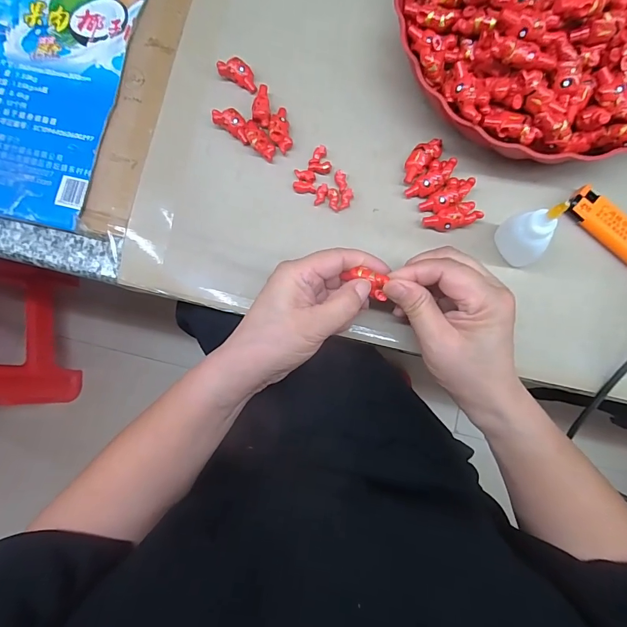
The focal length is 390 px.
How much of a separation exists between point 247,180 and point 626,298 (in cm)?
31.4

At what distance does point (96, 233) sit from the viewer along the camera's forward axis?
0.333 meters

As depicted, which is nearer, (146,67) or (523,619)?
(523,619)

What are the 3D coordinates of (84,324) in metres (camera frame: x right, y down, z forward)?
(-0.678, 0.031, 1.152)

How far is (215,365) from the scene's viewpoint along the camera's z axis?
258 millimetres

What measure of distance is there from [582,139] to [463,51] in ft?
0.337

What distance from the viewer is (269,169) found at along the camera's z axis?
324 mm

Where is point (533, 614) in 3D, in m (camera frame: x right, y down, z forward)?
(0.113, 0.155, 0.199)

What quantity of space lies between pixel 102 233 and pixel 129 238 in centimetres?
2.5

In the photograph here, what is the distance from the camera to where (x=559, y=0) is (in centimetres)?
23.3

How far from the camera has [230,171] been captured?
325 mm

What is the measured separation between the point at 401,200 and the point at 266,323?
0.504 ft

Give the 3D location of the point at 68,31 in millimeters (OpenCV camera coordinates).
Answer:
(-221, -253, 350)

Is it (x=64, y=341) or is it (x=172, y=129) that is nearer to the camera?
(x=172, y=129)

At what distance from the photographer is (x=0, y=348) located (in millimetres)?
1303

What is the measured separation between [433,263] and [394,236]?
7.0 cm

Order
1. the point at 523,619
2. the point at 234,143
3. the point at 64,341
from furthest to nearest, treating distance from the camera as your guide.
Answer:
the point at 64,341 → the point at 234,143 → the point at 523,619

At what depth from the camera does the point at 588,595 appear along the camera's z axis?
0.222m

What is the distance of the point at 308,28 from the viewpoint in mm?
340

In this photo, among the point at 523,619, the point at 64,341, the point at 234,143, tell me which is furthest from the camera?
the point at 64,341

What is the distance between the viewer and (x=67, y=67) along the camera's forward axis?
1.132ft

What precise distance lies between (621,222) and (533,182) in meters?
0.068

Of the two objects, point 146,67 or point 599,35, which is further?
point 146,67
